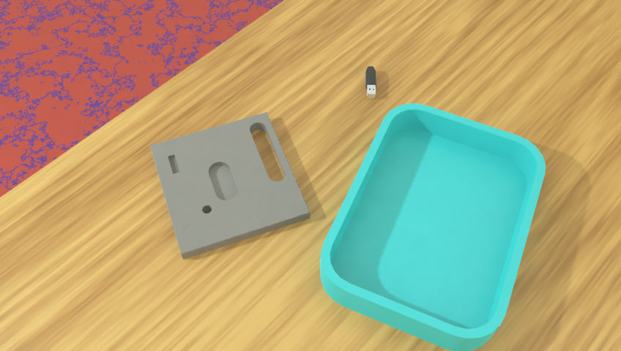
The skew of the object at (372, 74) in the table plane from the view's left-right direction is 88 degrees.
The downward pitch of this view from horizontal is 56 degrees.
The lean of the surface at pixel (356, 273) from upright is 90 degrees.
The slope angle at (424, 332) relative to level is 90 degrees.
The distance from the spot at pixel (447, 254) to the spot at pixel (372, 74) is 8 inches.
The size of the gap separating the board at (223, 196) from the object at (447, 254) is 1 inch.
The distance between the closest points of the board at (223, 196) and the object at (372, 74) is 4 inches.
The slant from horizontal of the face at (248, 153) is 0 degrees.
